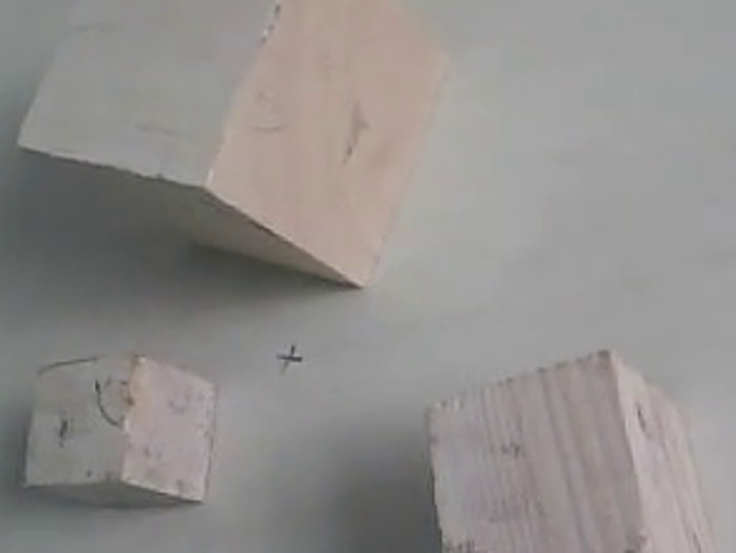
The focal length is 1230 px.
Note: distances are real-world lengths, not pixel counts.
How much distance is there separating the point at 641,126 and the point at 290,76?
0.102 metres

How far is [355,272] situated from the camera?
37.7 centimetres

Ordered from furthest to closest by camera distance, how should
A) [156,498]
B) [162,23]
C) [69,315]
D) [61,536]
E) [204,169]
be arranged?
[69,315] > [61,536] > [156,498] > [162,23] > [204,169]

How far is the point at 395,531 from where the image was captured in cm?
35.2

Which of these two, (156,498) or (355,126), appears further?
(156,498)

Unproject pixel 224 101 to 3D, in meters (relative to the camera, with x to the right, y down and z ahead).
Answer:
(-0.037, -0.045, 0.324)

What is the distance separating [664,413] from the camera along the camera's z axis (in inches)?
11.96

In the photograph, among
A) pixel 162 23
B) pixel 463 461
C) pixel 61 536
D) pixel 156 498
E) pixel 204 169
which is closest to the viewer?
pixel 463 461

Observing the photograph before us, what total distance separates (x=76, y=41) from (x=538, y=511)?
0.196m

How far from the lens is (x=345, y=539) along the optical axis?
0.360 m

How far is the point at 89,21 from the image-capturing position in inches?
14.48

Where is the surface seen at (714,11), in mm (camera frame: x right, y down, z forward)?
(99, -76, 354)

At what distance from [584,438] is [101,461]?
158 millimetres

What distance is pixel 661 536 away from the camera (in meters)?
0.269

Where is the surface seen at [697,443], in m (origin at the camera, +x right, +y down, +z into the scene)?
(0.084, 0.043, 0.314)

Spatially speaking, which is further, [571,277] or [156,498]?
[156,498]

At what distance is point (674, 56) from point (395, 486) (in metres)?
0.148

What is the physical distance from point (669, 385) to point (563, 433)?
0.055 meters

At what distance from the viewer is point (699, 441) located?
31.4 cm

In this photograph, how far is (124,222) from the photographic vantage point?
17.91 inches

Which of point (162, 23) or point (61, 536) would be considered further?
point (61, 536)

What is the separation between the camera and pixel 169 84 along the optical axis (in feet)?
1.112

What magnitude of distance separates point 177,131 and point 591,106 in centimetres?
12.2
